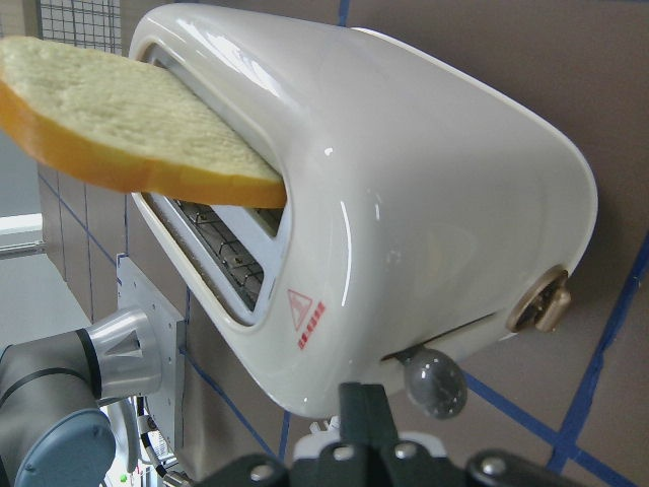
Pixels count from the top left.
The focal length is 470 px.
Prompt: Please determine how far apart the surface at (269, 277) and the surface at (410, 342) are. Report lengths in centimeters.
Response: 6.2

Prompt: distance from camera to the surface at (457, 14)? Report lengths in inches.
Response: 11.1

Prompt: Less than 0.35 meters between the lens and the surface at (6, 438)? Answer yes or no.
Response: no

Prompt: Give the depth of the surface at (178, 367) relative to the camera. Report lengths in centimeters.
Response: 70.1

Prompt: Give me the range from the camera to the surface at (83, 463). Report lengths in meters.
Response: 0.568

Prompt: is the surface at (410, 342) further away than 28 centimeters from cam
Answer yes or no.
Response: no

